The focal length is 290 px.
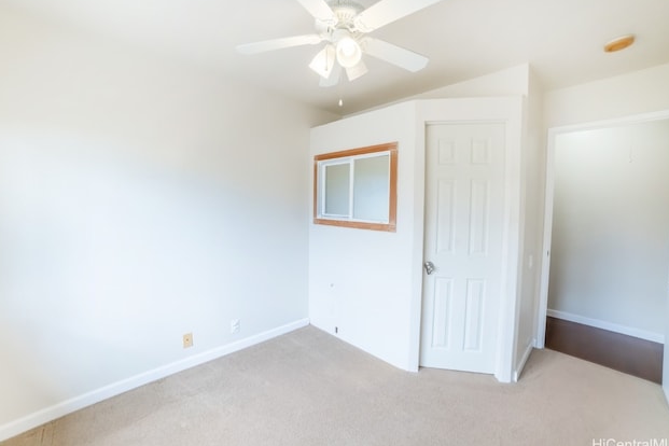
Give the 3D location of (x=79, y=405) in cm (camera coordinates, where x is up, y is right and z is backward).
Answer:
(-128, -179, -206)

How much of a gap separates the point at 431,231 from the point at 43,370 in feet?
9.65

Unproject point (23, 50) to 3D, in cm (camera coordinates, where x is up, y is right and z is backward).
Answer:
(106, -190, -178)

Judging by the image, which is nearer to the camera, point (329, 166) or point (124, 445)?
point (124, 445)

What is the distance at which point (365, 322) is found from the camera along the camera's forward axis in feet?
9.46

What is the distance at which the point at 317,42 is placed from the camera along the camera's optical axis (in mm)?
1460

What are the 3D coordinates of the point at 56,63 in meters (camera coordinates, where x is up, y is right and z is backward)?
(1.04, -1.81, -1.89)

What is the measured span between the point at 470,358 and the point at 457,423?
70 cm

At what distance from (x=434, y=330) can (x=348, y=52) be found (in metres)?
2.27

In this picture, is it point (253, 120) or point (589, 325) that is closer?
point (253, 120)

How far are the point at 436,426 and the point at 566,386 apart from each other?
4.04ft

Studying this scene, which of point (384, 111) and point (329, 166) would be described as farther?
point (329, 166)

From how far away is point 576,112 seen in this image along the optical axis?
263 centimetres

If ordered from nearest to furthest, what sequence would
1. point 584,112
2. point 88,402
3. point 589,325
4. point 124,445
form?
point 124,445 → point 88,402 → point 584,112 → point 589,325

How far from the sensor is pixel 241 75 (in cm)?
260

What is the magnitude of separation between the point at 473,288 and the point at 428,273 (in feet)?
1.29

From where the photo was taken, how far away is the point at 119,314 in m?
2.21

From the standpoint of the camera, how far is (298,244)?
133 inches

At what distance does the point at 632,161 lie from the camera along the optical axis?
3194mm

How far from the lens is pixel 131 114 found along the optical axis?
2.19 metres

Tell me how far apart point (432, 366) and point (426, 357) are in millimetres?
96

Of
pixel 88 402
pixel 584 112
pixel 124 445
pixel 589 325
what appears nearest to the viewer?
pixel 124 445

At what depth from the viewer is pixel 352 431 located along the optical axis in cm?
188
